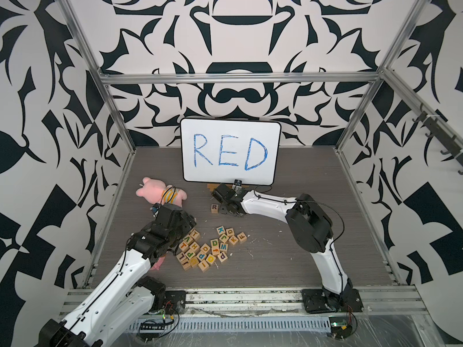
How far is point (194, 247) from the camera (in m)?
0.853
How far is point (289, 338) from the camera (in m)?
0.694
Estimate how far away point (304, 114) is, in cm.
112.1
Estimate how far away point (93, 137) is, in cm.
92.8
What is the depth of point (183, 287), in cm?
79.2
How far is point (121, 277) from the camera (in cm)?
48.0
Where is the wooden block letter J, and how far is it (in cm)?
(223, 238), 87.7 cm
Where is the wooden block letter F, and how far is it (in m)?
(242, 236), 0.878 m
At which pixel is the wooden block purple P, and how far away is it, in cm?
(222, 256), 83.0 cm
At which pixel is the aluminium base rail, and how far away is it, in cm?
(288, 303), 76.4 cm
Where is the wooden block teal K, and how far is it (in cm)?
(220, 230), 89.8 cm
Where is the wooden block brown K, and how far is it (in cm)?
(233, 239), 87.2 cm
